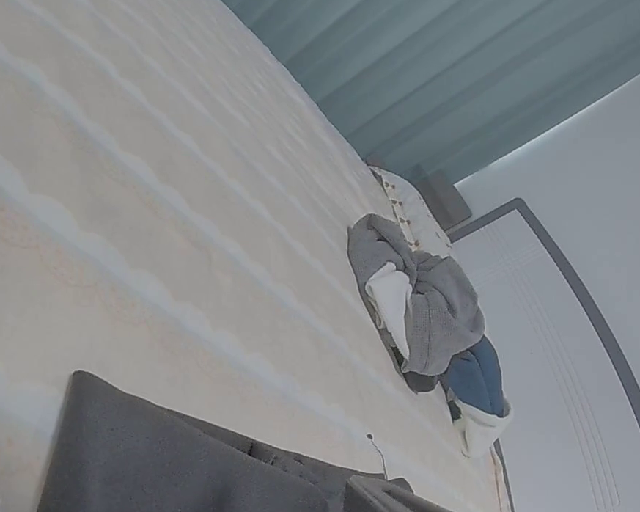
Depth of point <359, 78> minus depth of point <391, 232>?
Approximately 950 mm.

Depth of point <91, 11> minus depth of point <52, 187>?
Approximately 122 mm.

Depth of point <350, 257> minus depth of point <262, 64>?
Approximately -289 mm.

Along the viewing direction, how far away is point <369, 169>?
Approximately 1384 mm.

